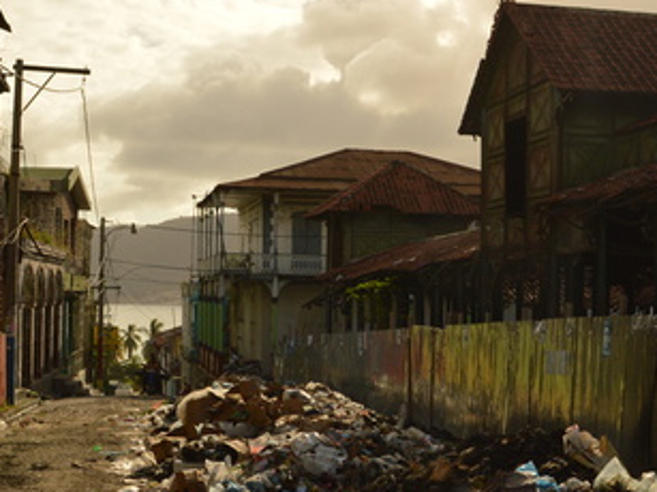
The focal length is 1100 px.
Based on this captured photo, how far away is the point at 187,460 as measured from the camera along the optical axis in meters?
14.2

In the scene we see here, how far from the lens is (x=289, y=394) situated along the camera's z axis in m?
18.9

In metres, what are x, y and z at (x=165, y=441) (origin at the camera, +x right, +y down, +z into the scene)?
(-2.23, 2.70, 15.11)

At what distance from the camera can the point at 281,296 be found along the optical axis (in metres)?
41.1

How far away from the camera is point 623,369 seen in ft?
33.4

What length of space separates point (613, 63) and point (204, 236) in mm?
28257

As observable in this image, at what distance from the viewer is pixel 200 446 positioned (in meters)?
14.7

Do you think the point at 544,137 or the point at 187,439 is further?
the point at 544,137

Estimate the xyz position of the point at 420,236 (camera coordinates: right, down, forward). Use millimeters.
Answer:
(3293, -335, 38973)

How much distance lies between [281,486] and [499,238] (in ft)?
36.8

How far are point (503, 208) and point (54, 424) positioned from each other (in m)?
9.98

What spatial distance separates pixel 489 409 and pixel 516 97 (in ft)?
29.1

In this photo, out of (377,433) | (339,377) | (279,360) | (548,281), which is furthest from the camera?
(279,360)

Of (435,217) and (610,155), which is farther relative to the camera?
(435,217)

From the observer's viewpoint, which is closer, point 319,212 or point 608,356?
point 608,356

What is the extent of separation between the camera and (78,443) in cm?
1815

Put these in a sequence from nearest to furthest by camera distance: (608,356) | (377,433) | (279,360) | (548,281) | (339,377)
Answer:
(608,356) < (377,433) < (548,281) < (339,377) < (279,360)

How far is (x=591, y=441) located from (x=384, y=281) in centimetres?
2006

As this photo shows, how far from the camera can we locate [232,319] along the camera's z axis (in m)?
45.3

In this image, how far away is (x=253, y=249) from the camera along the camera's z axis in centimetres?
4166

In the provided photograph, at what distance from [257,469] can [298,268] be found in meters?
27.5

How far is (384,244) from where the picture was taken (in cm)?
3834

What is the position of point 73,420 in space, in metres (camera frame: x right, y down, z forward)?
(-5.36, 3.70, 23.32)
